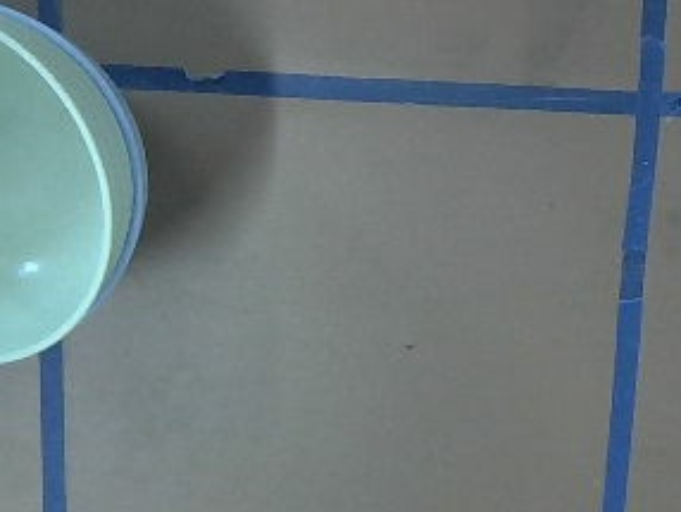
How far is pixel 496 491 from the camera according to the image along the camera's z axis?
481mm

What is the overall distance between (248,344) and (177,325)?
31 millimetres

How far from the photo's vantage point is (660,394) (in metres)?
0.460

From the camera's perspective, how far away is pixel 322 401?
0.484 meters

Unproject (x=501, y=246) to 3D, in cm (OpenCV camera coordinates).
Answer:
(6.7, -0.4, 45.8)

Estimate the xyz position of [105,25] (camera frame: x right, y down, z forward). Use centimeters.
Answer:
(-9.4, -9.4, 46.2)

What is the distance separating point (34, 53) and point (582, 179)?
0.698ft

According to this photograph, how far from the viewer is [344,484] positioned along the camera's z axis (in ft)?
1.611

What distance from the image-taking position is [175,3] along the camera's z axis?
456mm

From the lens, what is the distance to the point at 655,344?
0.456m

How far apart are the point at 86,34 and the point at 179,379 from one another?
14.9cm

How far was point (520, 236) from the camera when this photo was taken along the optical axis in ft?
1.495

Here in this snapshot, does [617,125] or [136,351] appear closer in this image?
[617,125]

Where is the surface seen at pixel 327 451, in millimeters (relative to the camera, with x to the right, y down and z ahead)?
(-5, 84, 489)

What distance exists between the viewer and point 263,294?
0.478m

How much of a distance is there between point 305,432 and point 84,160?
5.76 inches

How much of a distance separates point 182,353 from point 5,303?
7.3 centimetres

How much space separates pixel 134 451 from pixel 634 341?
22.1 centimetres

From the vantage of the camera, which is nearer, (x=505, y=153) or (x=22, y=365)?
(x=505, y=153)

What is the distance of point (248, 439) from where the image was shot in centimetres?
49.3
